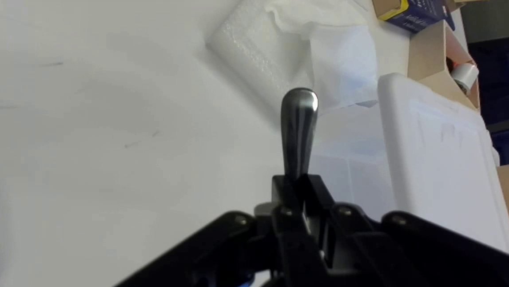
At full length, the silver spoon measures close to 5 centimetres.
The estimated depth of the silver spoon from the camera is 17 centimetres.
